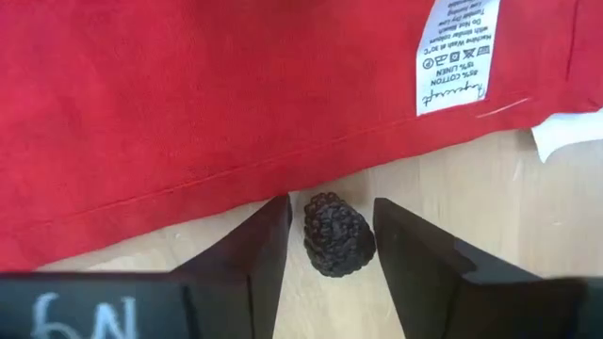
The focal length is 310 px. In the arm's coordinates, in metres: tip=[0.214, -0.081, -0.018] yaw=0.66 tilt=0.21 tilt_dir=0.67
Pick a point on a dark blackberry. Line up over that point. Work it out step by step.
Dark blackberry: at (335, 234)
Spot straight below the gripper: (329, 221)
Offset right in the image ≈ -0.003 m
Offset up in the image ≈ 0.003 m
Image right, in the arm's axes = (cos(yaw), sin(yaw)) = (cos(0.66), sin(0.66)) = (0.790, 0.613)
Image up, in the arm's axes = (-sin(yaw), cos(yaw)) = (-0.613, 0.790)
Move = offset right × image right + offset up × image up = -0.003 × (0.790, 0.613) + 0.003 × (-0.613, 0.790) = (-0.004, 0.001) m
Goal = tip + move = (0.214, -0.081) + (-0.004, 0.001) = (0.210, -0.080) m
Distance to move = √((-0.004)² + 0.001²) = 0.004 m
Lined up already (within 0.02 m)? 0.004 < 0.02, so yes
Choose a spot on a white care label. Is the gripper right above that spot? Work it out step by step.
White care label: at (456, 56)
Spot straight below the gripper: (329, 221)
Offset right in the image ≈ 0.037 m
Offset up in the image ≈ 0.055 m
Image right, in the arm's axes = (cos(yaw), sin(yaw)) = (cos(0.66), sin(0.66)) = (0.790, 0.613)
Image up, in the arm's axes = (-sin(yaw), cos(yaw)) = (-0.613, 0.790)
Move = offset right × image right + offset up × image up = 0.037 × (0.790, 0.613) + 0.055 × (-0.613, 0.790) = (-0.004, 0.066) m
Goal = tip + move = (0.214, -0.081) + (-0.004, 0.066) = (0.210, -0.015) m
Distance to move = √((-0.004)² + 0.066²) = 0.066 m
Lined up (within 0.02 m)? 0.066 ≥ 0.02, so no
